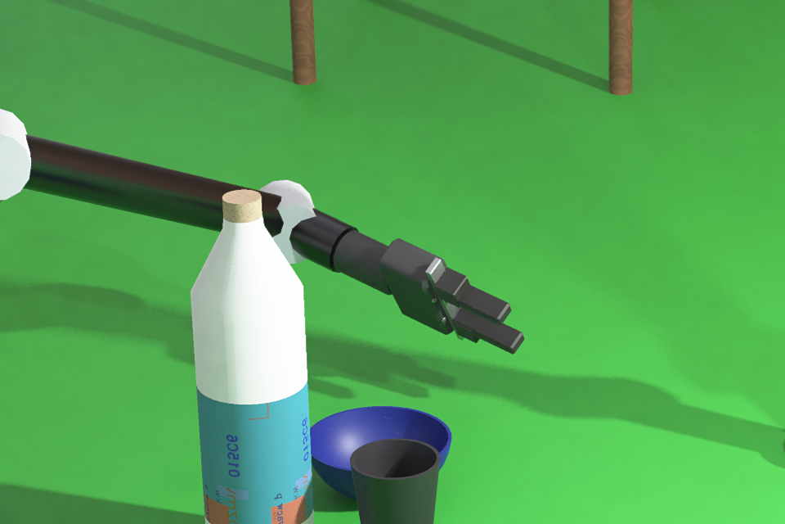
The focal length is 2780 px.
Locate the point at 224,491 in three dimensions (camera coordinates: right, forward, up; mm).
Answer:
(-133, 2196, -181)

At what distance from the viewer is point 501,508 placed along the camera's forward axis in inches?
91.19

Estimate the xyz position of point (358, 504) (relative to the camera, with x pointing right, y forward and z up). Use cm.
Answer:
(-2.7, 220.5, -19.3)

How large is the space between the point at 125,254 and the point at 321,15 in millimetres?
800

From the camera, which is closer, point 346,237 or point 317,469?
point 317,469

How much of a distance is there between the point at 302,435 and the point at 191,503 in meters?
0.19

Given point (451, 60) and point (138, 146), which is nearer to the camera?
point (138, 146)

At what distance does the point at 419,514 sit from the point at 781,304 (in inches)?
24.63

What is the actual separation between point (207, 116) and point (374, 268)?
0.79 m

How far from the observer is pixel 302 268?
280.2 centimetres

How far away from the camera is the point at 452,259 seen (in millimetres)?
2813

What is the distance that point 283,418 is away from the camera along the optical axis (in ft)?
7.13

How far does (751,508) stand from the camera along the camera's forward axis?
2.30 m

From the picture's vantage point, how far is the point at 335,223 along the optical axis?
8.265ft

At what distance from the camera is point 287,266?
215.7 centimetres

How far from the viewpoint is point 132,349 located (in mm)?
2634

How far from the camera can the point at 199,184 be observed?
8.029 ft

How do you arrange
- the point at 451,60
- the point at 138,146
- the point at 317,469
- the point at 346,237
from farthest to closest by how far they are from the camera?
the point at 451,60 → the point at 138,146 → the point at 346,237 → the point at 317,469

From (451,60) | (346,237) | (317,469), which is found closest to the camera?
(317,469)

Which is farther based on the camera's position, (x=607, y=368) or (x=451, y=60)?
(x=451, y=60)

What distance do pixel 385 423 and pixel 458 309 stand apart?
0.469ft

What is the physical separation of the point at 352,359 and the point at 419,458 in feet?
1.24

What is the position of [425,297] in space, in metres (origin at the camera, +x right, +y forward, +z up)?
(0.029, 2.443, -0.031)
